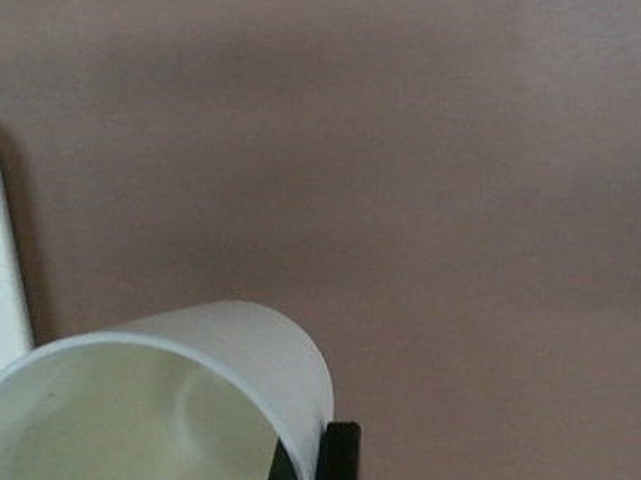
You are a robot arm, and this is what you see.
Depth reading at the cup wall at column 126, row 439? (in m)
0.202

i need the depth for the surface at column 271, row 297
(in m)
0.368

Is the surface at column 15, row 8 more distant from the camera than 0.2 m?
yes

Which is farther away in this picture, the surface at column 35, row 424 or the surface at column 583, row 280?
surface at column 583, row 280

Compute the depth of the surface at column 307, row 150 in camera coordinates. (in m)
0.345

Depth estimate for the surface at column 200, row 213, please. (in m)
0.362

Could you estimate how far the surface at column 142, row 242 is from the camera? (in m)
0.372

